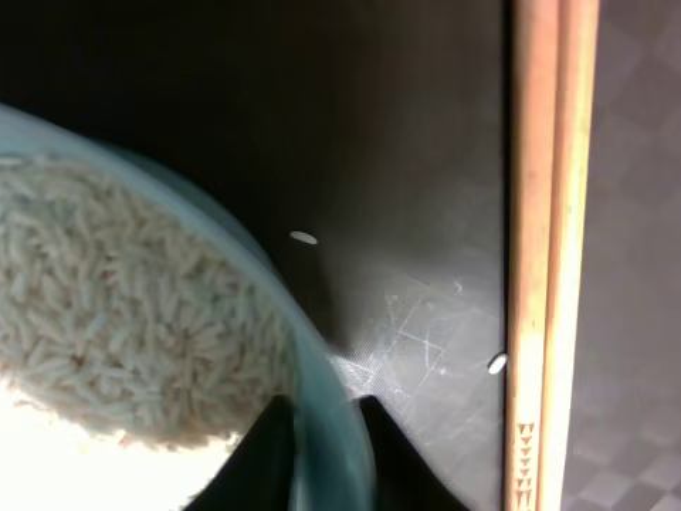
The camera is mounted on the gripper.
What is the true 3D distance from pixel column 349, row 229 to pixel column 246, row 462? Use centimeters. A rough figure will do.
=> 5 centimeters
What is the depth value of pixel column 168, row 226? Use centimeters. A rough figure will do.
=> 9 centimeters
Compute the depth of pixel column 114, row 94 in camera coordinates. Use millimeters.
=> 84 millimeters
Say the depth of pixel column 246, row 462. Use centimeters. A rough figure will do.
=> 7 centimeters
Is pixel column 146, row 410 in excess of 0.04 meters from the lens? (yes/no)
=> Yes
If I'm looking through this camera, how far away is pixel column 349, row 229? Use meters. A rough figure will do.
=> 0.10 meters
